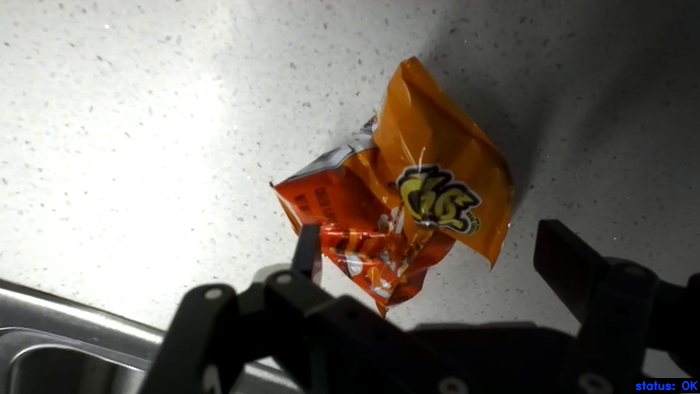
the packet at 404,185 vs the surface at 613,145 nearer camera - the packet at 404,185
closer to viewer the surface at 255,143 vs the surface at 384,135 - the surface at 384,135
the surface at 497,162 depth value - 170 millimetres
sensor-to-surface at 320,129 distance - 213 millimetres
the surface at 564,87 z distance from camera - 199 millimetres
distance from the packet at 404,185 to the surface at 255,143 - 92 millimetres
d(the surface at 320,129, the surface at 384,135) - 51 millimetres
